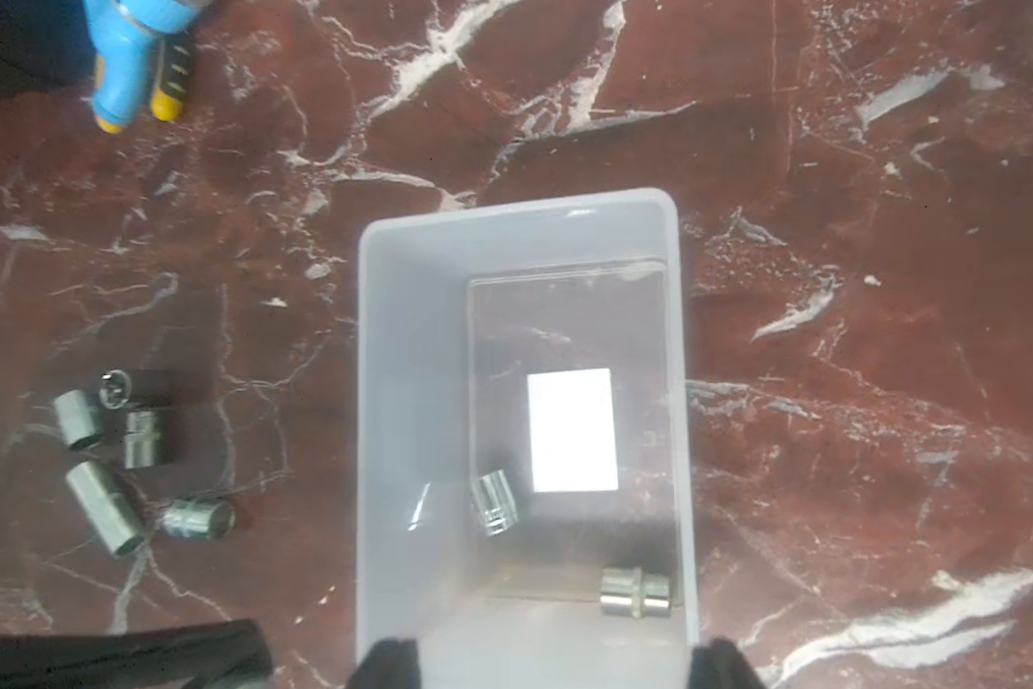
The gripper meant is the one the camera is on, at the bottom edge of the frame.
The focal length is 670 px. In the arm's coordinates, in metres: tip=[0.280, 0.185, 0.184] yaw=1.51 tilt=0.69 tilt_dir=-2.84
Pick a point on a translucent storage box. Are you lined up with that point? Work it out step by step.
Translucent storage box: pixel (521, 305)
Where the gripper would land if it went straight down: (675, 514)
Gap right in the image: about -0.063 m
Gap up in the image: about 0.079 m
Image right, in the arm's axes = (cos(yaw), sin(yaw)) = (cos(1.51), sin(1.51)) = (0.061, 0.998)
Image up, in the arm's axes = (-sin(yaw), cos(yaw)) = (-0.998, 0.061)
Move = gap right * image right + gap up * image up = -0.063 * (0.061, 0.998) + 0.079 * (-0.998, 0.061) = (-0.083, -0.058) m
Target = tip + move = (0.280, 0.185) + (-0.083, -0.058) = (0.197, 0.127) m
Length of the move = sqrt((-0.083)^2 + (-0.058)^2) = 0.101 m
Lined up (within 0.02 m)? 0.101 >= 0.02, so no
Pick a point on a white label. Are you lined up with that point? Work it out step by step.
White label: pixel (575, 428)
Where the gripper would land if it went straight down: (675, 514)
Gap right in the image: about -0.040 m
Gap up in the image: about 0.031 m
Image right, in the arm's axes = (cos(yaw), sin(yaw)) = (cos(1.51), sin(1.51)) = (0.061, 0.998)
Image up, in the arm's axes = (-sin(yaw), cos(yaw)) = (-0.998, 0.061)
Move = gap right * image right + gap up * image up = -0.040 * (0.061, 0.998) + 0.031 * (-0.998, 0.061) = (-0.033, -0.038) m
Target = tip + move = (0.280, 0.185) + (-0.033, -0.038) = (0.247, 0.147) m
Length of the move = sqrt((-0.033)^2 + (-0.038)^2) = 0.050 m
Lined up (within 0.02 m)? 0.050 >= 0.02, so no
